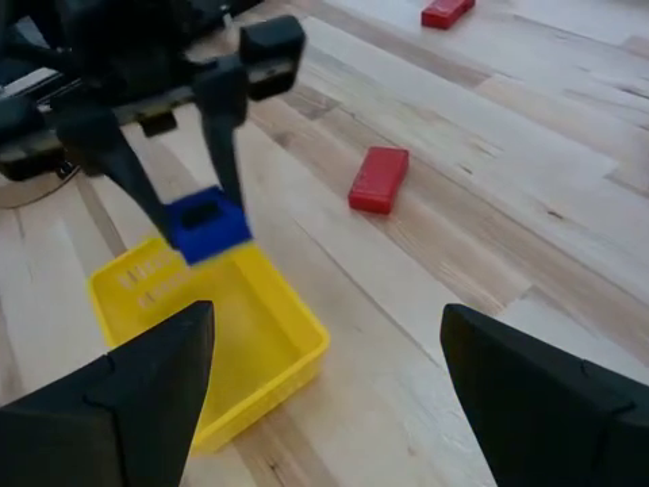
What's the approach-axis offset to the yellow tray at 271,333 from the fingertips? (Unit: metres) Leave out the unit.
0.181
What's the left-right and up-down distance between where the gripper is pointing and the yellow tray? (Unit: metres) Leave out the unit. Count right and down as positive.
-0.023, +0.115
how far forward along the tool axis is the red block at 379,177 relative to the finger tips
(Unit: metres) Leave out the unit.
0.266
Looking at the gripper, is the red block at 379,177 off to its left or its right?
right
